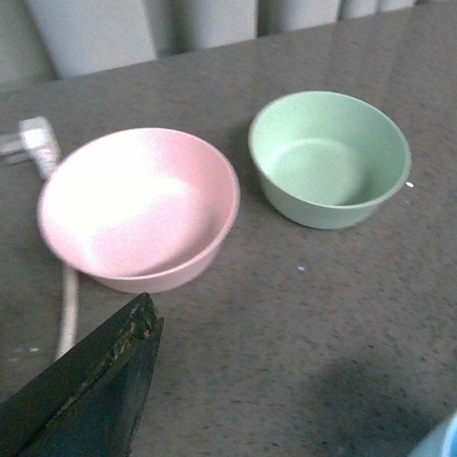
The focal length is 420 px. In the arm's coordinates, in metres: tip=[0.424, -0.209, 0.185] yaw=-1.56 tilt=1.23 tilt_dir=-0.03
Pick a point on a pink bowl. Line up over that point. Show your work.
Pink bowl: at (138, 207)
Spot straight below the gripper: (266, 446)
Offset right in the image ≈ -0.101 m
Offset up in the image ≈ 0.152 m
Image right, in the arm's axes = (cos(yaw), sin(yaw)) = (cos(-1.56), sin(-1.56)) = (0.011, -1.000)
Image up, in the arm's axes = (-sin(yaw), cos(yaw)) = (1.000, 0.011)
Move = offset right × image right + offset up × image up = -0.101 × (0.011, -1.000) + 0.152 × (1.000, 0.011) = (0.151, 0.103) m
New position = tip + move = (0.424, -0.209) + (0.151, 0.103) = (0.575, -0.106) m
Length of the move = √(0.151² + 0.103²) = 0.183 m
Already lined up (within 0.02 m)? 0.183 ≥ 0.02, so no
